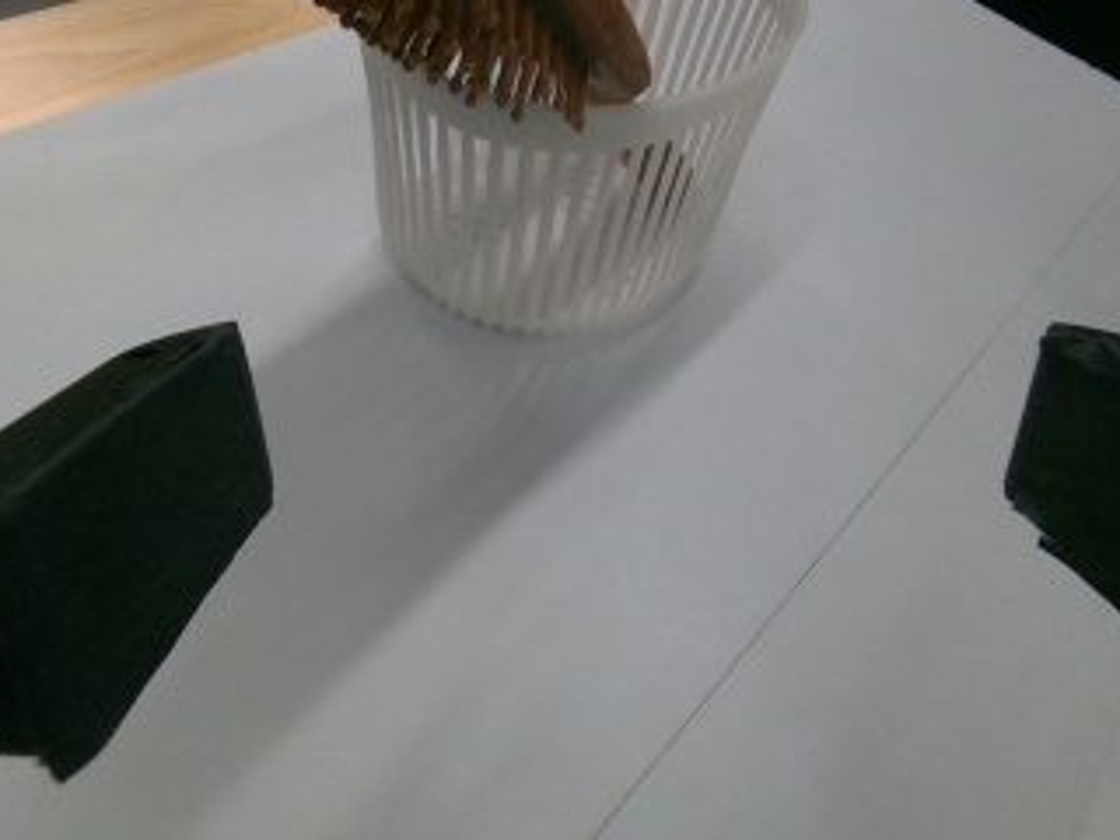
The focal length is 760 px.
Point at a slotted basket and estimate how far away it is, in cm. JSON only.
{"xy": [551, 218], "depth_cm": 20.6}
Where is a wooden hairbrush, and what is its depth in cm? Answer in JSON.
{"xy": [551, 54], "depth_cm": 16.1}
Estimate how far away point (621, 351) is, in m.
0.261
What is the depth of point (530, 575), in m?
0.210
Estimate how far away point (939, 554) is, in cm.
23.8
